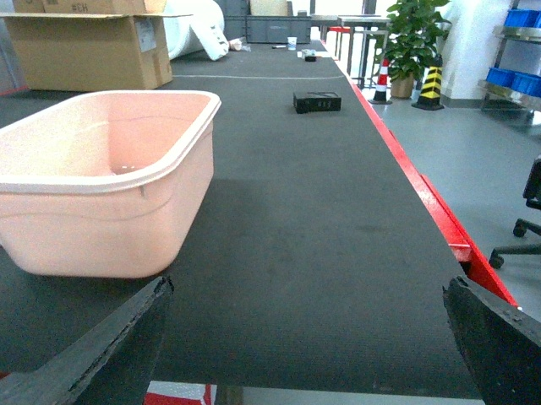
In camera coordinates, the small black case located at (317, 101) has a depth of 100.8 centimetres.
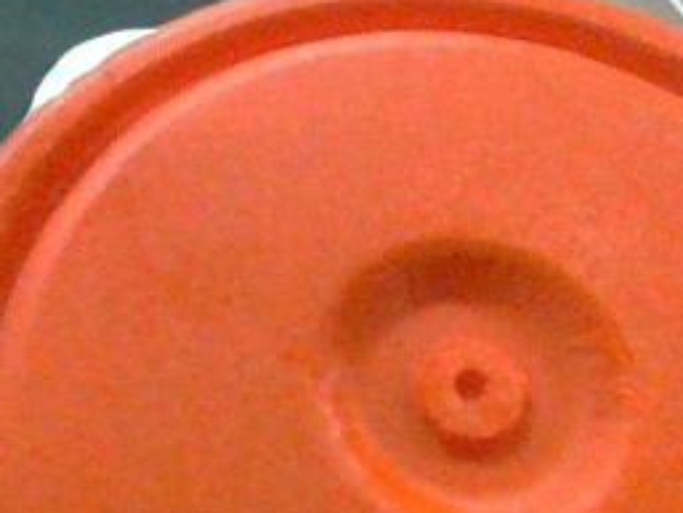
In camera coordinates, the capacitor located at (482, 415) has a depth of 7.4 centimetres.
